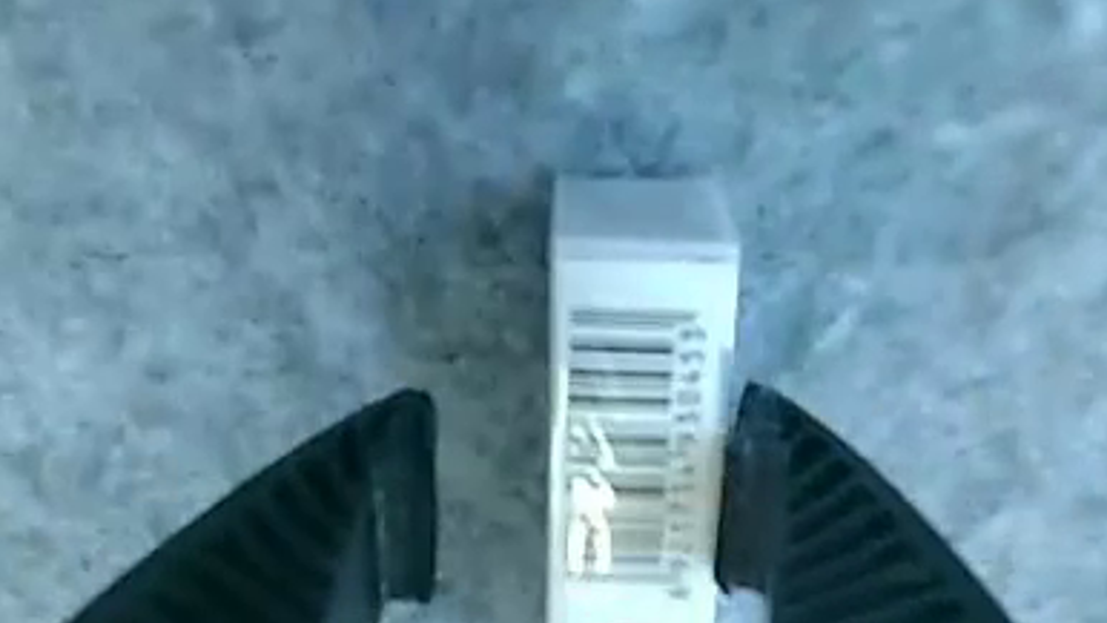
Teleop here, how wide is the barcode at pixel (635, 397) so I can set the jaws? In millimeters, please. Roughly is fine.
12 millimeters
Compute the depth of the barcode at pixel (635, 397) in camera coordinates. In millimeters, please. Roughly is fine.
121 millimeters
